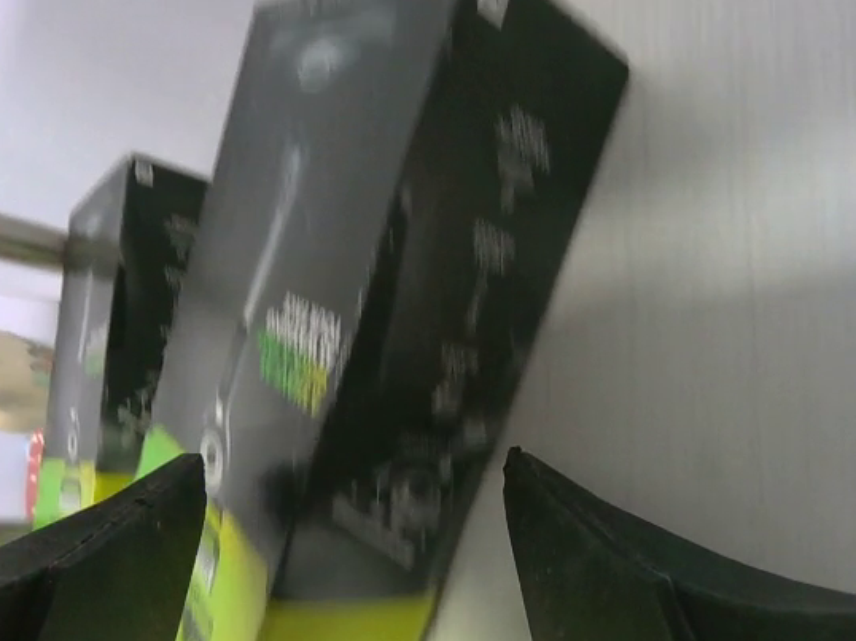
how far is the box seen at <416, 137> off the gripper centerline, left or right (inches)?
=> 0.5 inches right
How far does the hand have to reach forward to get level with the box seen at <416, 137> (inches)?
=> 1.3 inches
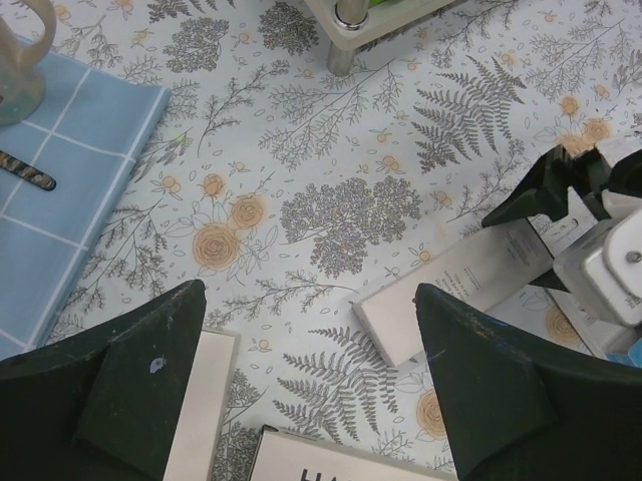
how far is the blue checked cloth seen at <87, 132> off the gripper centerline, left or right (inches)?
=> 7.8 inches left
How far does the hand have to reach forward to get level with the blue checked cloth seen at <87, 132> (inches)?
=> 8.4 inches
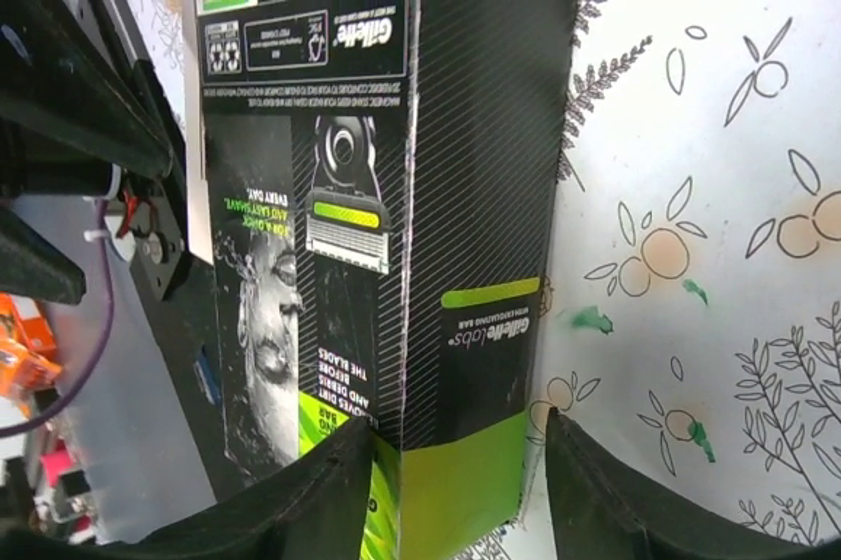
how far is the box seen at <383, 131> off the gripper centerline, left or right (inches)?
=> 0.6 inches left
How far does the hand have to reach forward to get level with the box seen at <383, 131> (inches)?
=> 1.3 inches
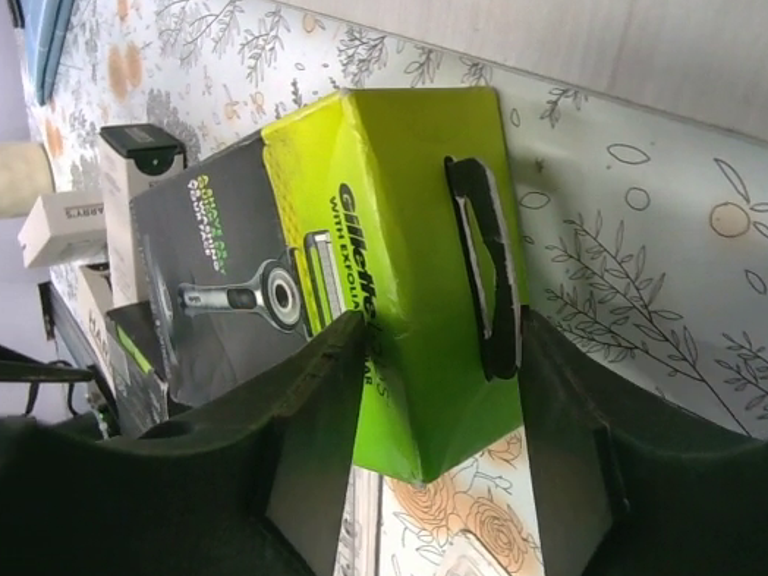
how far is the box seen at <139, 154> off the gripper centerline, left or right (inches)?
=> 6.9 inches left
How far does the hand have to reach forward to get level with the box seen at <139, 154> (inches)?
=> 6.7 inches
